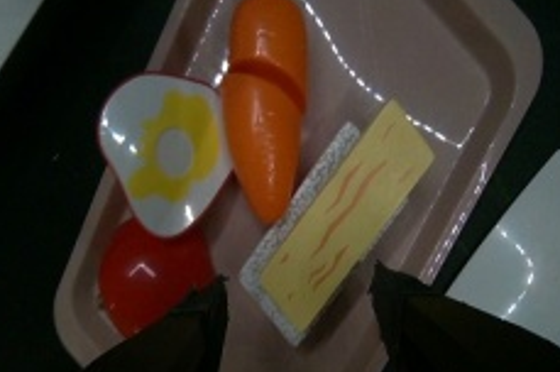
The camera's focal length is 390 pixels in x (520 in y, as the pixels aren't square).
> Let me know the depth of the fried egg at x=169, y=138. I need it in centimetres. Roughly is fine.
16
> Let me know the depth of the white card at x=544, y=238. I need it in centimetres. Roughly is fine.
18
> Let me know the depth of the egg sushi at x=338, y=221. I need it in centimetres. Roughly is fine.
15
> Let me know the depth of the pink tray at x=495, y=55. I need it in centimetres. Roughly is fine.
17
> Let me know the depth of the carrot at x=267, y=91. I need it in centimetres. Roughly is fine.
15
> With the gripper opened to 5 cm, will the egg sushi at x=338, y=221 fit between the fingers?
Yes.
